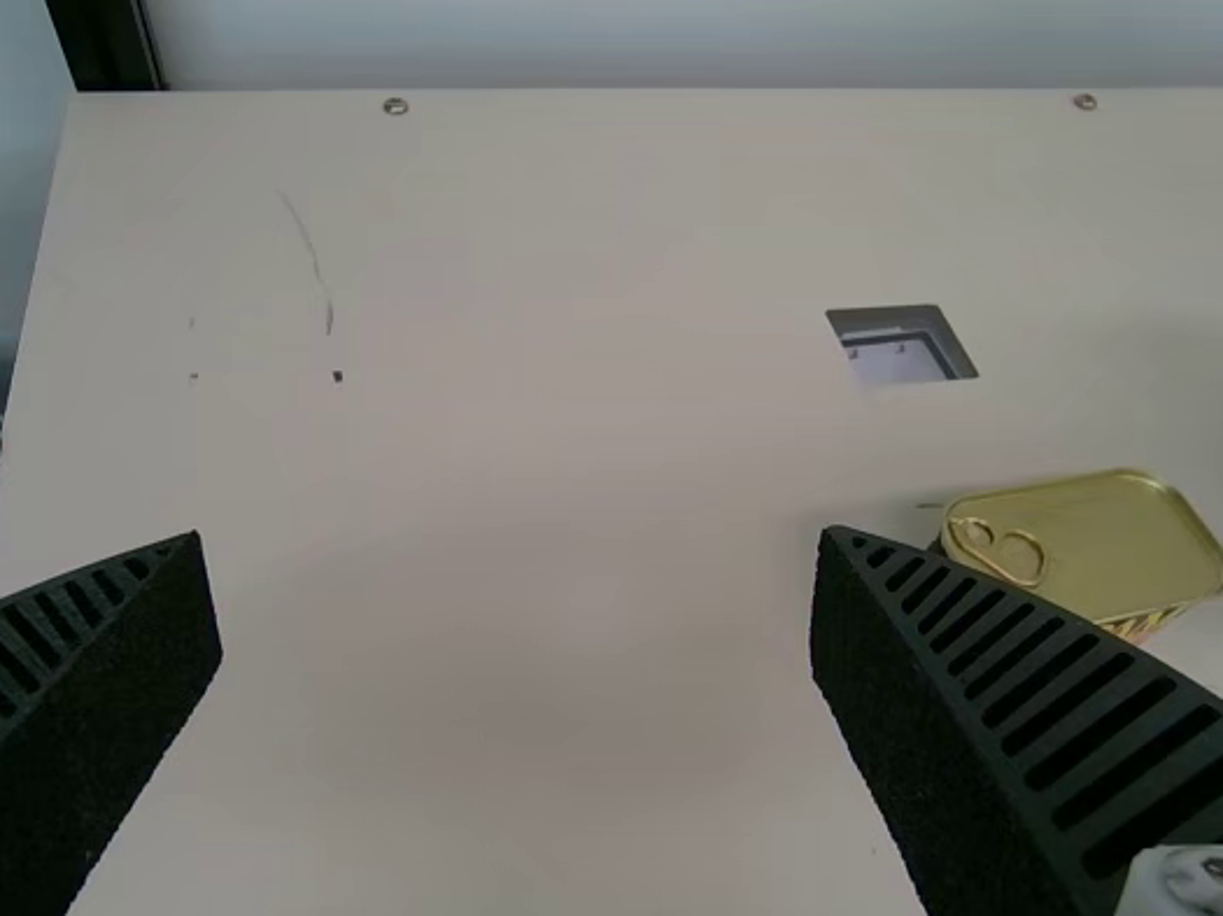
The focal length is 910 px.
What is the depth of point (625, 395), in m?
0.395
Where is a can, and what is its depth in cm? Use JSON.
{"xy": [1112, 546], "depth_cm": 31.0}
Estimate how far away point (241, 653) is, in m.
0.309
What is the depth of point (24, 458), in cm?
34.4
